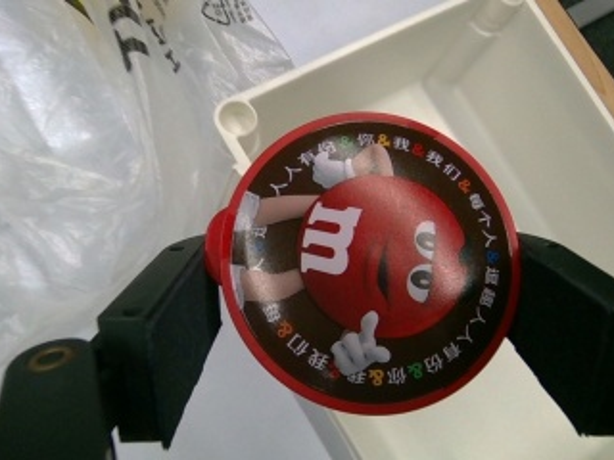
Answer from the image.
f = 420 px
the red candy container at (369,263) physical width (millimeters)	60
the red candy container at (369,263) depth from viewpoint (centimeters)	8.4
